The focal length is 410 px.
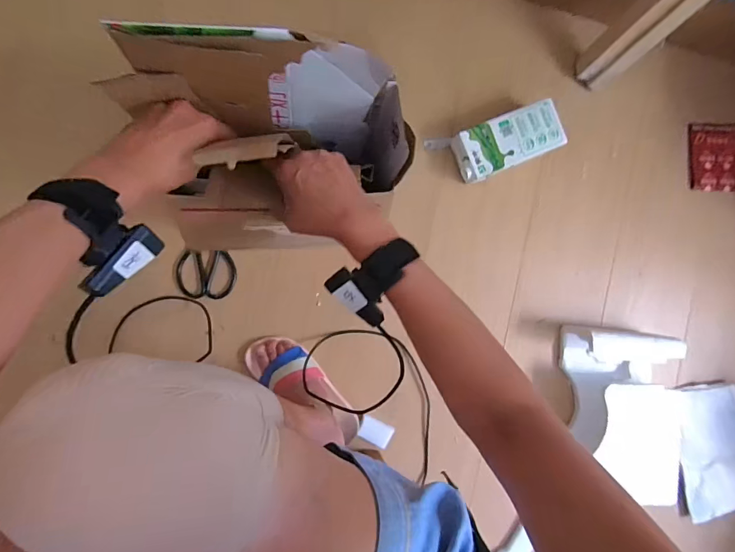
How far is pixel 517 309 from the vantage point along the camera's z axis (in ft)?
2.70

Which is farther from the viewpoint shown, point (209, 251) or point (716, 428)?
point (716, 428)

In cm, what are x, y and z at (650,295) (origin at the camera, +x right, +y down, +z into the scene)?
(58.5, 4.1, 84.6)

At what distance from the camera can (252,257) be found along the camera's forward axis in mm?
741

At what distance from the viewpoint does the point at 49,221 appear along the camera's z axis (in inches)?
11.23

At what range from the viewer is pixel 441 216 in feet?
2.61

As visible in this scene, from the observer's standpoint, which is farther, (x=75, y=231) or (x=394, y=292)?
(x=394, y=292)

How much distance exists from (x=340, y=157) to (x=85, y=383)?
0.31 m

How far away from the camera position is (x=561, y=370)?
81.1 centimetres

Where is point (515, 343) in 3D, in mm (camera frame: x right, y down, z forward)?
(295, 135, 816)

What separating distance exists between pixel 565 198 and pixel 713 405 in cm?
53.9

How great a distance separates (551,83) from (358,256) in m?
0.70

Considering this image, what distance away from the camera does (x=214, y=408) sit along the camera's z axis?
0.897ft

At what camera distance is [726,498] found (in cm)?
82.9

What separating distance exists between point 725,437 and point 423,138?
0.88m

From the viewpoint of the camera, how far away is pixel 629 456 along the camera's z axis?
2.684 feet

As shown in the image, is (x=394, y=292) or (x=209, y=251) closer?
(x=394, y=292)

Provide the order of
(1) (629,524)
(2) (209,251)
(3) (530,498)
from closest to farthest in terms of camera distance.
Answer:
(1) (629,524)
(3) (530,498)
(2) (209,251)

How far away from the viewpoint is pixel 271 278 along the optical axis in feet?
2.46

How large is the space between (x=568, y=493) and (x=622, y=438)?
707mm

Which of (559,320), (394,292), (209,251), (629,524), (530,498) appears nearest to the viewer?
(629,524)

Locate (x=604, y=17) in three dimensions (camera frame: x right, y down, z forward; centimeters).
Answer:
(44.4, -48.5, 76.6)

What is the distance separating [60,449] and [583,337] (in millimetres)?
787
